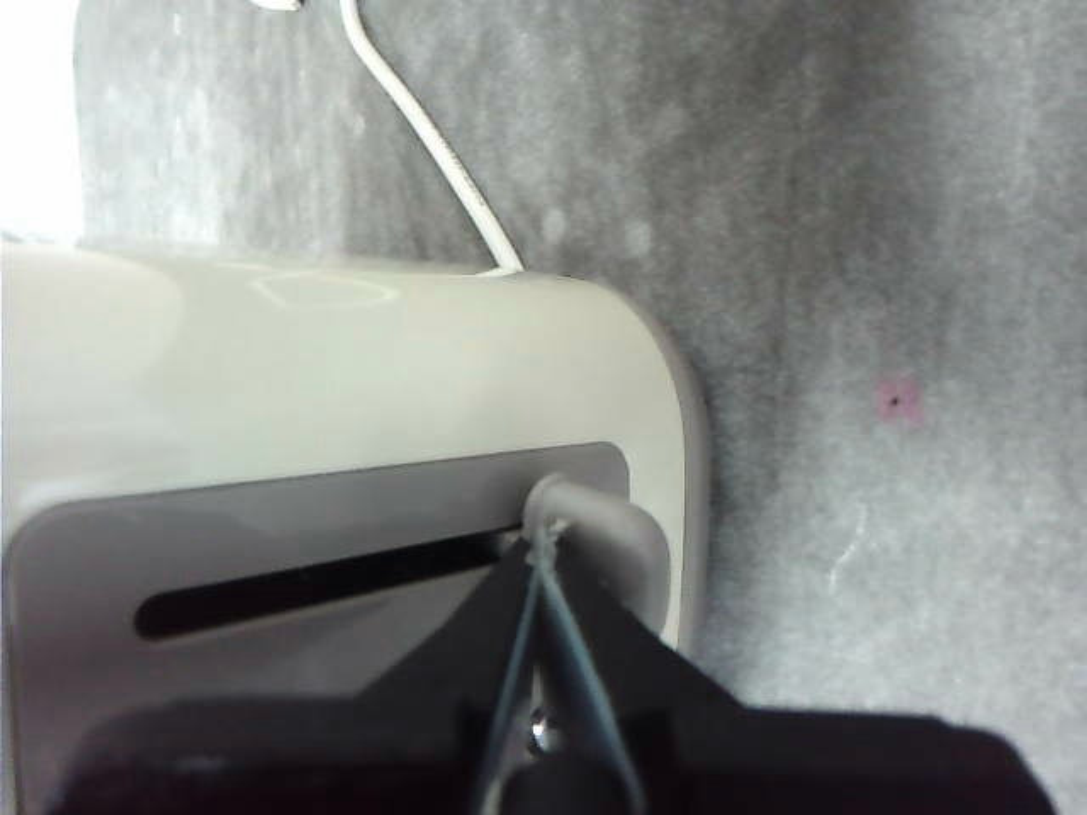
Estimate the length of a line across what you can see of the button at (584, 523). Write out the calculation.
True span ≈ 3.1 cm
Edge pixels: (533, 486), (671, 587)
Span in pixels = √((671 - 533)² + (587 - 486)²) = 171 px
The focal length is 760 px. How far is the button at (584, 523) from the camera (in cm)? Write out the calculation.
Distance = focal length · true span / span in pixels = 760 · 3.1 / 171 = 13.8 cm
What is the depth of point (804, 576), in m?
0.174
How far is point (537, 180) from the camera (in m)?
0.228
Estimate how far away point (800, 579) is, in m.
0.175
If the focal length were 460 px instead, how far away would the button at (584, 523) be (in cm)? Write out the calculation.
Distance = focal length · true span / span in pixels = 460 · 3.1 / 171 = 8.3 cm
